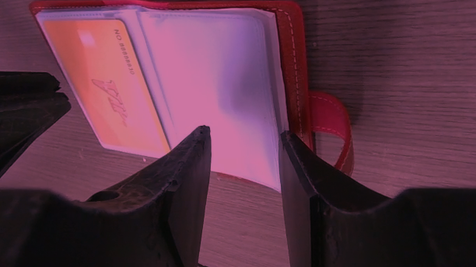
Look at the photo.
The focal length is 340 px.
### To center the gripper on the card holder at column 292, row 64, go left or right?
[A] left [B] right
B

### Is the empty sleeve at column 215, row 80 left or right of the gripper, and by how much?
Left 1.3cm.

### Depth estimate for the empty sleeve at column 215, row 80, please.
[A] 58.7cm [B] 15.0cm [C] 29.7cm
B

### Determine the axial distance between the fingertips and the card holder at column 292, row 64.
1.1cm.

